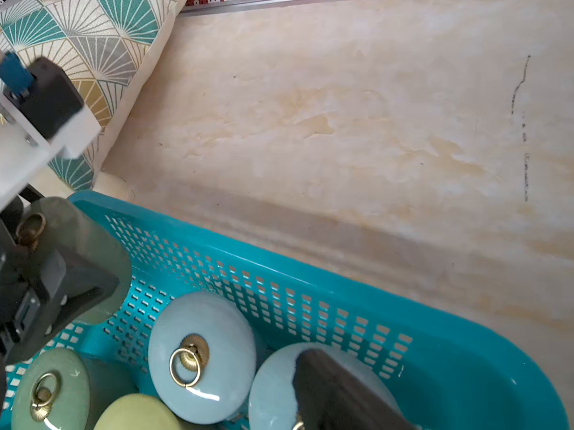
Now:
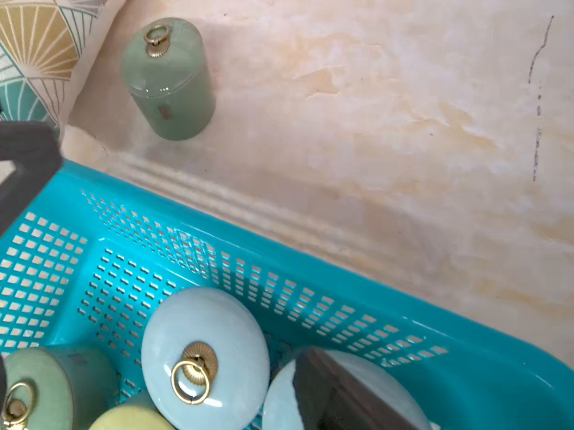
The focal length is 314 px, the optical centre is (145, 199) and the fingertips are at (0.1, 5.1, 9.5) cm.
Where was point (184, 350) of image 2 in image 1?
[182, 341]
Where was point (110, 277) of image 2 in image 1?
[133, 299]
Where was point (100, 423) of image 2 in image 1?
[111, 408]
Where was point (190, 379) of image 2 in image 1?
[185, 366]
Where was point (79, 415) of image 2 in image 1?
[94, 405]
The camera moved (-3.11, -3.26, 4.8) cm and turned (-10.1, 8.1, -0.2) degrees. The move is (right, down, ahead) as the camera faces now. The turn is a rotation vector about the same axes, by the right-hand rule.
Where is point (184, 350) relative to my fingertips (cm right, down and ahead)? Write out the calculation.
Match in image 1: (182, 341)
Lens distortion: small
With the camera's turn undone = (182, 341) rotated by (10.1, -8.1, 0.2) degrees = (136, 278)
Parallax in y = 278 - 350 = -72 px
Pixels from centre = 278 - 199 = 79 px
Depth = (focal length * move down - pixels from centre * move ahead) / parallax = (314 * (-3.26) - 79 * 4.8) / (-72) = (-1023.64 - 379.2) / (-72) = -1402.84 / (-72) = 19.5 cm
Right of the camera ~ 2.4 cm
Down from the camera ~ 8.7 cm
From the fingertips = (right, down, depth) - fingertips = (2.4, 8.7, 19.5) - (0.1, 5.1, 9.5) = (2.3, 3.6, 10.0) cm
Would the fingertips close on that exact spot? no
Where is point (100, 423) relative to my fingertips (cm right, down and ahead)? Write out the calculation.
Match in image 1: (111, 408)
Lens distortion: small
With the camera's turn undone = (111, 408) rotated by (10.1, -8.1, 0.2) degrees = (70, 339)
Parallax in y = 339 - 423 = -84 px
Pixels from centre = 339 - 199 = 140 px
Depth = (focal length * move down - pixels from centre * move ahead) / parallax = (314 * (-3.26) - 140 * 4.8) / (-84) = (-1023.64 - 672) / (-84) = -1695.64 / (-84) = 20.2 cm
Right of the camera ~ -2.9 cm
Down from the camera ~ 13.5 cm
From the fingertips = (right, down, depth) - fingertips = (-2.9, 13.5, 20.2) - (0.1, 5.1, 9.5) = (-3.0, 8.4, 10.7) cm
Would the fingertips close on that exact spot? no
